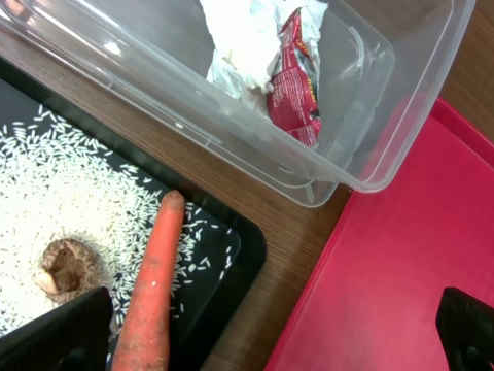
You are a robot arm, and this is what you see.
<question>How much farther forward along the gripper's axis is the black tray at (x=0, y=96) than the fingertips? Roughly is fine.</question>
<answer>About 16 centimeters.</answer>
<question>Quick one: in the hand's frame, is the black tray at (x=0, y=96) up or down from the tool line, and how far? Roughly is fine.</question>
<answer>Up: 3 centimeters.</answer>
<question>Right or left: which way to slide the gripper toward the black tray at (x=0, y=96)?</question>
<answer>Left.</answer>
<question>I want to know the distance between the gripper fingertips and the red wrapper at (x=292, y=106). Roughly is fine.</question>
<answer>About 18 centimeters.</answer>
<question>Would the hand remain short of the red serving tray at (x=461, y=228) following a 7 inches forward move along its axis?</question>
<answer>Yes.</answer>
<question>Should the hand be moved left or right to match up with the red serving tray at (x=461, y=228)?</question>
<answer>Right.</answer>
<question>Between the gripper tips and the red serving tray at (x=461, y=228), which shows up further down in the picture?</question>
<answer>The gripper tips.</answer>
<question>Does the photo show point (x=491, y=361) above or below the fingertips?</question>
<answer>Below.</answer>
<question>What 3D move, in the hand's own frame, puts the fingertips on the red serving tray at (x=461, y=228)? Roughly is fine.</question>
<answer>Right: 20 centimeters / down: 13 centimeters / forward: 24 centimeters.</answer>
